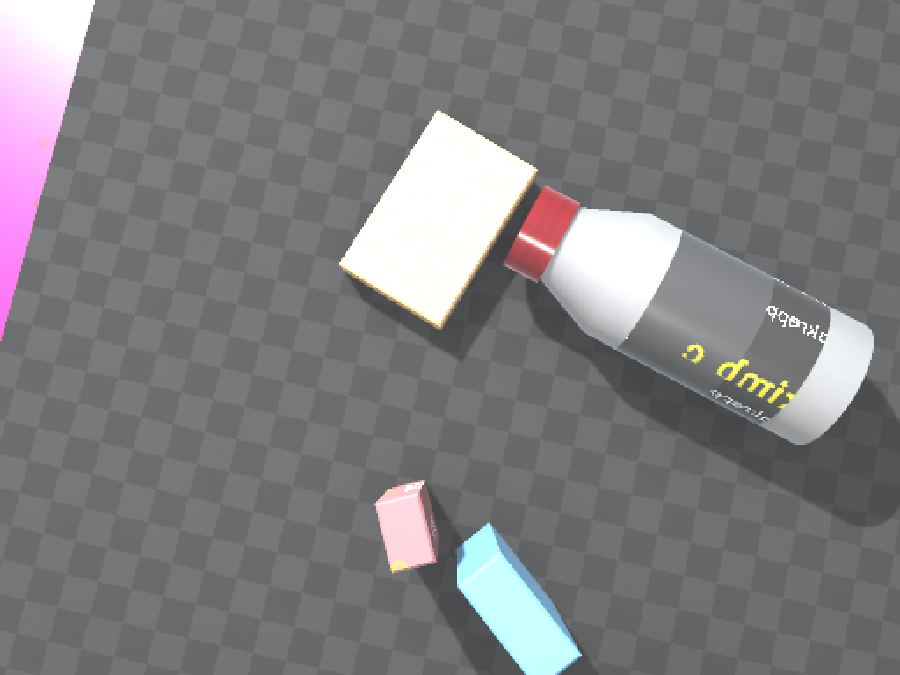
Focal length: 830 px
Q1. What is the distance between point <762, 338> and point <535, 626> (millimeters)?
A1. 110 mm

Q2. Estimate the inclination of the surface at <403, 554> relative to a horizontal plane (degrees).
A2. 0°

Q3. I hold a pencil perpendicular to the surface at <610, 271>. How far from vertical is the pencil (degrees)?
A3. 27°

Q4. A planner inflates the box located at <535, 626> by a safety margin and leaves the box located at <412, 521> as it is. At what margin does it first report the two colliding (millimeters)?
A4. 7 mm

